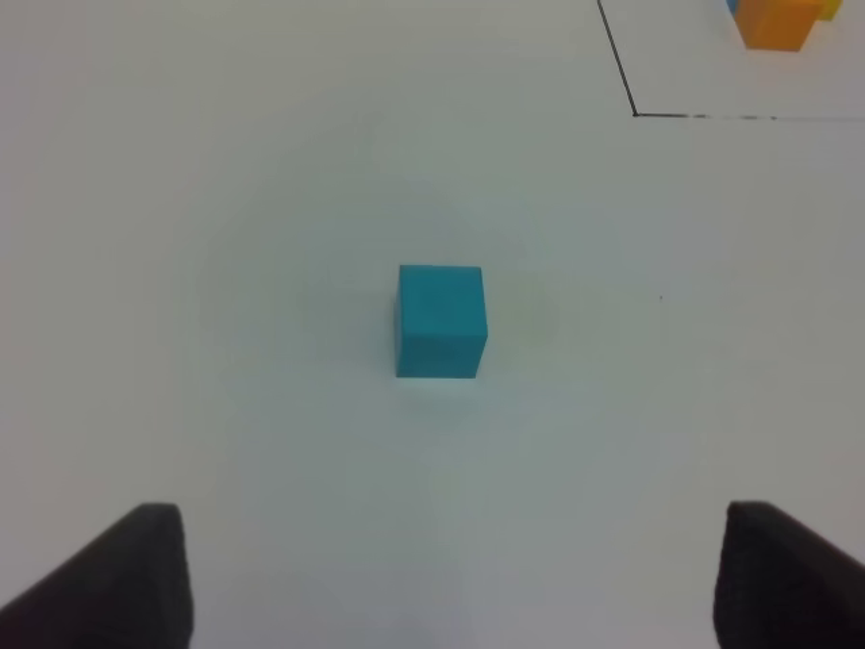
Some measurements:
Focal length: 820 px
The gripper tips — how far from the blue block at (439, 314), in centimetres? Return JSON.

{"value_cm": 24.9}

